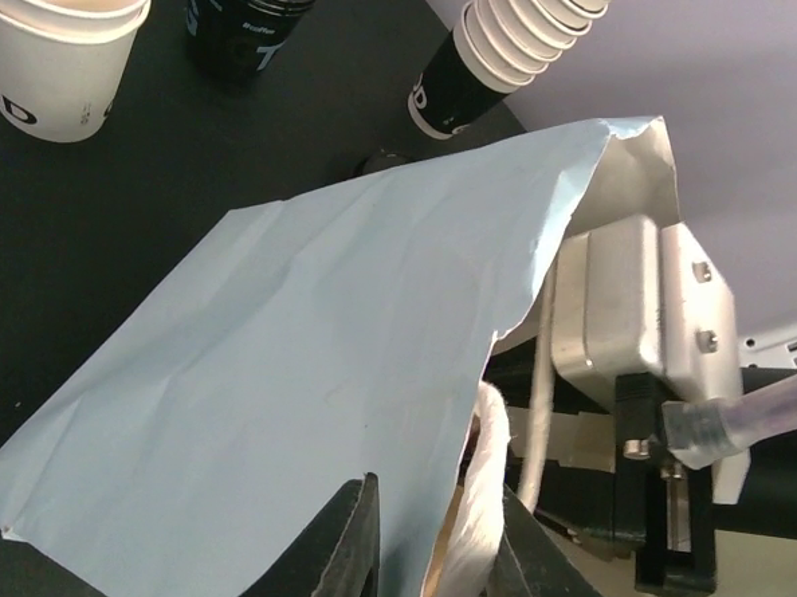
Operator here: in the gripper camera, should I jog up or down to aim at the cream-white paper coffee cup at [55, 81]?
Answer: Up.
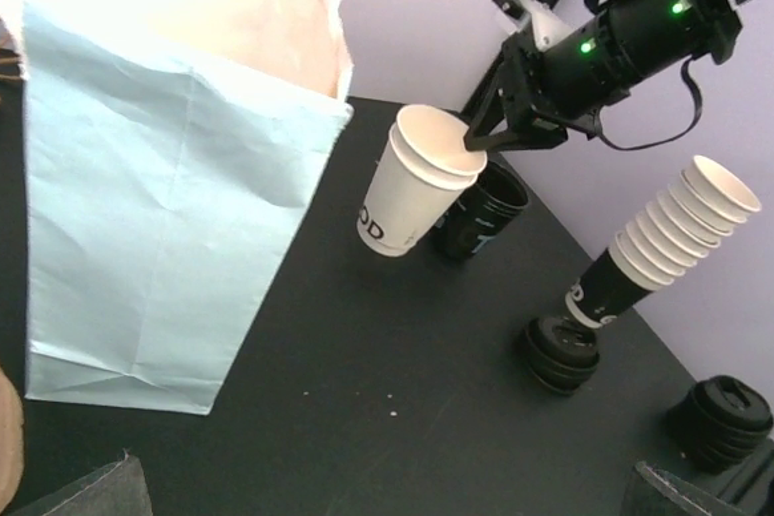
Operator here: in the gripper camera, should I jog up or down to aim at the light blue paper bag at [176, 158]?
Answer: Up.
